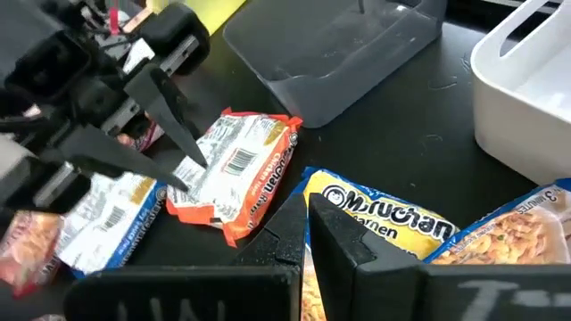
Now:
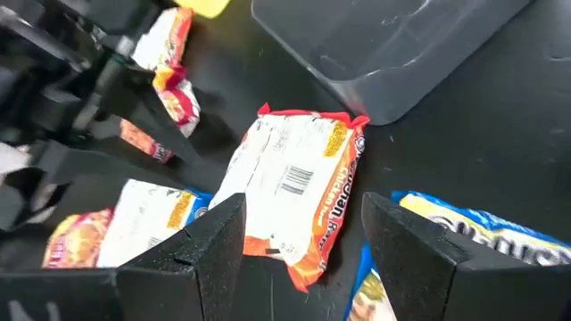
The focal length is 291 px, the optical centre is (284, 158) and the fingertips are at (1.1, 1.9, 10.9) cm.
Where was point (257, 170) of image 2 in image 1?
[212, 153]
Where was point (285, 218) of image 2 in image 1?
[227, 189]
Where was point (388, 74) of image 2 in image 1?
[313, 83]
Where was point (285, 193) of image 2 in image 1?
[229, 170]
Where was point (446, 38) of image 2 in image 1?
[354, 63]
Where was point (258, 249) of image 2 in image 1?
[204, 218]
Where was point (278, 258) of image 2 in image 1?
[219, 226]
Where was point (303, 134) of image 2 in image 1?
[251, 128]
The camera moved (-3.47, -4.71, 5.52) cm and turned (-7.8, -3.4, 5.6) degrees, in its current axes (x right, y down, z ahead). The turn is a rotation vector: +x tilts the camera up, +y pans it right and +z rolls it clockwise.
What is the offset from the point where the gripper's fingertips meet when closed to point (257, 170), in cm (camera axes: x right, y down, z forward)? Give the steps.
Same point in image 1: (212, 153)
Lens distortion: small
Corrected for the turn = (212, 153) rotated by (7.8, 3.4, -5.6) degrees = (227, 120)
Parallax in y = 120 - 170 = -50 px
Pixels from centre = 120 - 158 = -38 px
Depth = (focal length * move down - pixels from centre * move ahead) / parallax = (291 * (-4.71) - (-38) * 5.52) / (-50) = (-1370.61 - (-209.76)) / (-50) = -1160.85 / (-50) = 23.2 cm
Right of the camera = (x - centre x) * depth / focal length = (257 - 284) * 23.2 / 291 = -2.2 cm
Down from the camera = (y - centre y) * depth / focal length = (170 - 158) * 23.2 / 291 = 1.0 cm
Offset = (right, down, depth) - fingertips = (-2.2, 1.0, 23.2) - (1.1, 1.9, 10.9) = (-3.3, -0.9, 12.3) cm
If I closed now, would that point be between the fingertips? no
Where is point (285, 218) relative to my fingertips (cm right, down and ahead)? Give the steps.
Same point in image 1: (227, 189)
Lens distortion: small
Corrected for the turn = (227, 189) rotated by (7.8, 3.4, -5.6) degrees = (246, 154)
Parallax in y = 154 - 218 = -64 px
Pixels from centre = 154 - 158 = -4 px
Depth = (focal length * move down - pixels from centre * move ahead) / parallax = (291 * (-4.71) - (-4) * 5.52) / (-64) = (-1370.61 - (-22.08)) / (-64) = -1348.53 / (-64) = 21.1 cm
Right of the camera = (x - centre x) * depth / focal length = (285 - 284) * 21.1 / 291 = 0.1 cm
Down from the camera = (y - centre y) * depth / focal length = (218 - 158) * 21.1 / 291 = 4.4 cm
Offset = (right, down, depth) - fingertips = (0.1, 4.4, 21.1) - (1.1, 1.9, 10.9) = (-1.0, 2.5, 10.2) cm
If I closed now, would that point be between the fingertips? no
